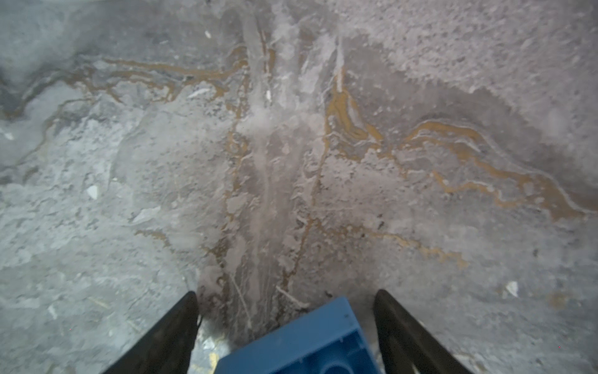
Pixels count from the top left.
Operator: Find: distance between gripper tips and the blue lego.
Options: 12 millimetres | 23 millimetres
Robot: 23 millimetres
